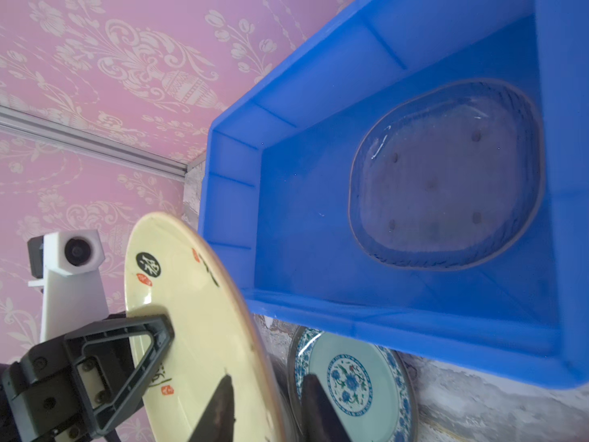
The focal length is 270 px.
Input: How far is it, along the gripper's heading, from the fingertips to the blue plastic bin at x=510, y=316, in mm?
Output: Close to 86 mm.
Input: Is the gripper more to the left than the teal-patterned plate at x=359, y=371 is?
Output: Yes
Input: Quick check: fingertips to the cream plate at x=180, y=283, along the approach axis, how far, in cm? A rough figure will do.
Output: Something like 6 cm.
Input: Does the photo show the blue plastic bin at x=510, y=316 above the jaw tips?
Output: Yes.
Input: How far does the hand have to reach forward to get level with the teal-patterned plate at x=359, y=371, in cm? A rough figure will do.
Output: The teal-patterned plate at x=359, y=371: 13 cm.
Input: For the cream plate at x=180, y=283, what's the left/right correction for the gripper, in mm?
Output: It's 48 mm to the left.
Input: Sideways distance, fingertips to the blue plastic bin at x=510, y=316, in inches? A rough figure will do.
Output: 7 in to the right to line up with the blue plastic bin at x=510, y=316.
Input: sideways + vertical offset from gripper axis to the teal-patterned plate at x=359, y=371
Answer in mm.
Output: The alignment correction needed for the teal-patterned plate at x=359, y=371 in the tool frame is 95 mm to the right and 148 mm down.
